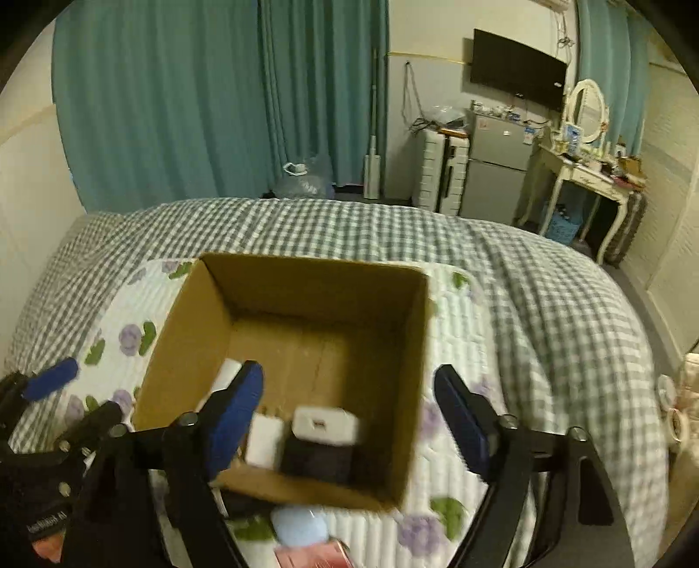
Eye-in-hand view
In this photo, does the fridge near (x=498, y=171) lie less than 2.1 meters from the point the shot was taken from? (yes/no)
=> Yes
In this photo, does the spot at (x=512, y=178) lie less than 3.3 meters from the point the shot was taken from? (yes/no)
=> Yes
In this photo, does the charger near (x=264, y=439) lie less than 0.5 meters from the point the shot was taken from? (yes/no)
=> Yes
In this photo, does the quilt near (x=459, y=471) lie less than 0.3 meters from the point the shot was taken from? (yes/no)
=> Yes
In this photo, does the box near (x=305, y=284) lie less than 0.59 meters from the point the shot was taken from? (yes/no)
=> Yes
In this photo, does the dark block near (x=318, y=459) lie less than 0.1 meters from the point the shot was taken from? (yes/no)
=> No
